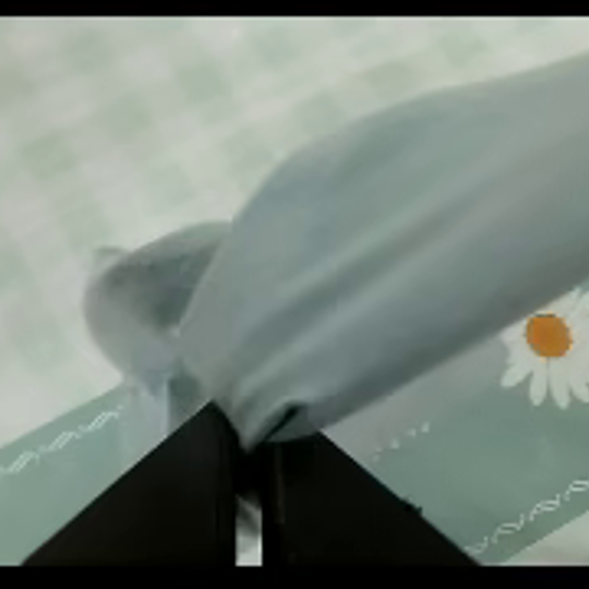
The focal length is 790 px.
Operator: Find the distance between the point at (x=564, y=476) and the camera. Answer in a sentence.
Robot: The estimated depth of the point at (x=564, y=476) from the camera is 25 inches.
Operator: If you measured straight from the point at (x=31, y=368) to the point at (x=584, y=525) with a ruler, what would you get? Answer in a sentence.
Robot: Taking depth into account, the point at (x=31, y=368) and the point at (x=584, y=525) are 18 inches apart.
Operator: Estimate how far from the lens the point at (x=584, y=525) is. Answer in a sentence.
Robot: The distance from the camera to the point at (x=584, y=525) comes out to 24 inches.
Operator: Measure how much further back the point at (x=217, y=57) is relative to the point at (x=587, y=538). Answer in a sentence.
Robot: How much farther the point at (x=217, y=57) is than the point at (x=587, y=538) from the camera: 4 inches.
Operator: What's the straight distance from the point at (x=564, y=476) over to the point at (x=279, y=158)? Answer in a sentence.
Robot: As the crow flies, the point at (x=564, y=476) to the point at (x=279, y=158) is 14 inches.
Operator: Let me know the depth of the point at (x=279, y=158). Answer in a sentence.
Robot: The point at (x=279, y=158) is at a depth of 27 inches.
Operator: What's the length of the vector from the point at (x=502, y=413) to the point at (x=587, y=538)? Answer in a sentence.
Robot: The distance of the point at (x=502, y=413) from the point at (x=587, y=538) is about 4 inches.
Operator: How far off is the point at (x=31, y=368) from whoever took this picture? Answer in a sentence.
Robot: Looking through the camera, the point at (x=31, y=368) is about 25 inches away.
